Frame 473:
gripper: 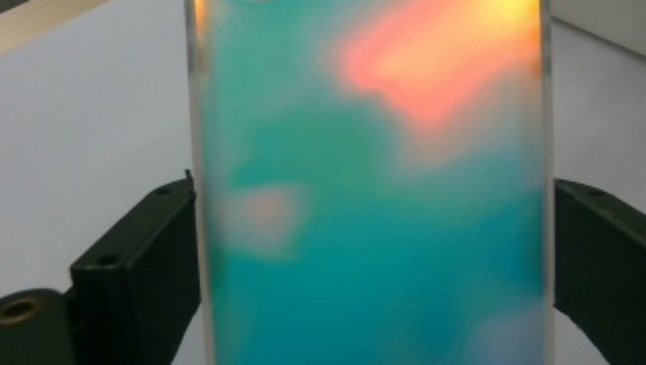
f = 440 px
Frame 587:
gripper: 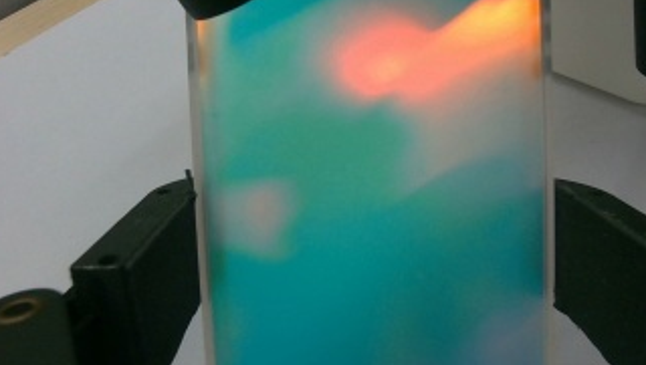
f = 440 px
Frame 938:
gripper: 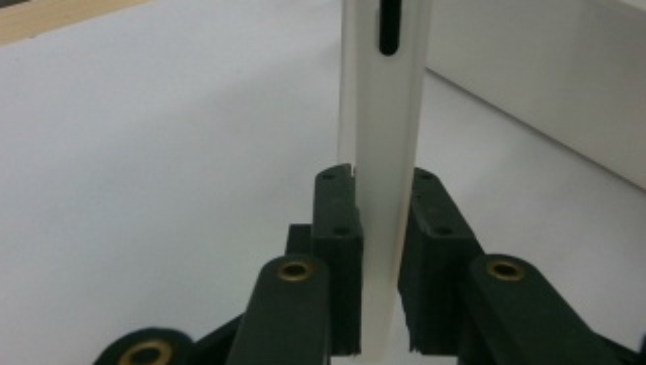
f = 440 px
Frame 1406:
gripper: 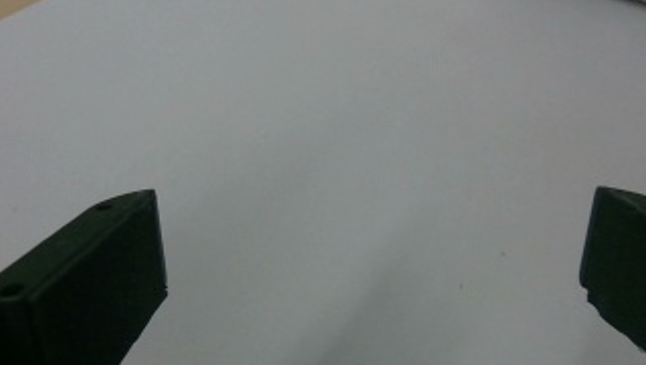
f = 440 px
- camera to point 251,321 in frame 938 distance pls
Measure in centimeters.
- 6.2 centimetres.
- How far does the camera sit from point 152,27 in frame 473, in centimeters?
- 32.4 centimetres.
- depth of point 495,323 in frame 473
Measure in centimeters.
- 8.0 centimetres.
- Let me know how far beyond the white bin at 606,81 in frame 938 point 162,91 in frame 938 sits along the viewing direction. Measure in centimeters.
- 5.6 centimetres.
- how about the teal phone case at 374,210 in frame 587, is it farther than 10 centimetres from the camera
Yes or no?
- No.
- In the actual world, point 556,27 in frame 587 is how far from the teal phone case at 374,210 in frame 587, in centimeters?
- 20.7 centimetres.
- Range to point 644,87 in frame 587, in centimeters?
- 21.8 centimetres.
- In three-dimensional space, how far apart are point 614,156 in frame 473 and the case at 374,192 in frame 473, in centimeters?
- 21.2 centimetres.
